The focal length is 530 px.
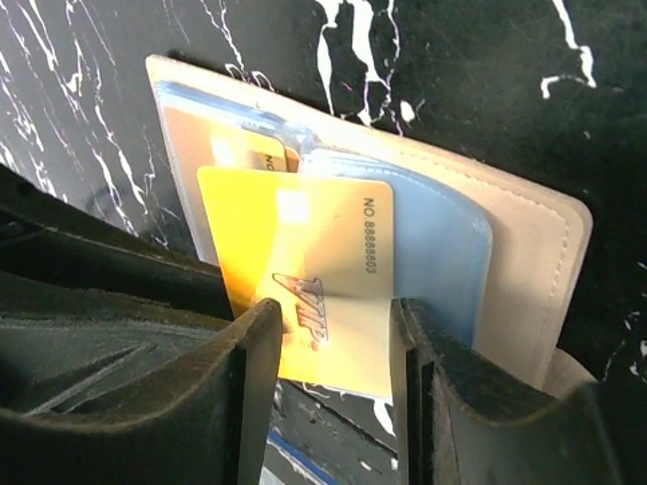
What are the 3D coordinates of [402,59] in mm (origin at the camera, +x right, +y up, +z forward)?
(17, 40, 115)

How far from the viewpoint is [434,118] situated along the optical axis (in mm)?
116

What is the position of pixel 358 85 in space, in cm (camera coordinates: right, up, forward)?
(0.9, 3.8, 12.8)

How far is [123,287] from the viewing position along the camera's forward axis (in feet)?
0.523

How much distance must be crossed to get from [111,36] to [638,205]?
7.83 inches

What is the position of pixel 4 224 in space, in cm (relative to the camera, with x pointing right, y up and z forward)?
(-8.7, 0.5, 14.9)

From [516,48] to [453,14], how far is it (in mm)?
15

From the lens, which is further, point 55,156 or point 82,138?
point 55,156

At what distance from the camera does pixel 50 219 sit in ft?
0.515

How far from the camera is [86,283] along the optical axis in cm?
15.5

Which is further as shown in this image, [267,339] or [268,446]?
[268,446]

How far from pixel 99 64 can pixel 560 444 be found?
0.243 m

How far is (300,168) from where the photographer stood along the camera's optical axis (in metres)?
0.142

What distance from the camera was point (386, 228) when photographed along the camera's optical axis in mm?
133

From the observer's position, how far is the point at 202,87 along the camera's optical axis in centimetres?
17.3

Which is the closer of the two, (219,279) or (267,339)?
(267,339)

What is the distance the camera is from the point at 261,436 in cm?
11.6

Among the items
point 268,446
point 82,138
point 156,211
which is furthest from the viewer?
point 268,446

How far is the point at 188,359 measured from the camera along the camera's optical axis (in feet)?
0.319

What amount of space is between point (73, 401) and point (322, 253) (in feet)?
0.282

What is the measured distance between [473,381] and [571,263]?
1.49 inches

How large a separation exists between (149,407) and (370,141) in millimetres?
82

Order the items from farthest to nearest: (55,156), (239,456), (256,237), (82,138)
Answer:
1. (55,156)
2. (82,138)
3. (256,237)
4. (239,456)
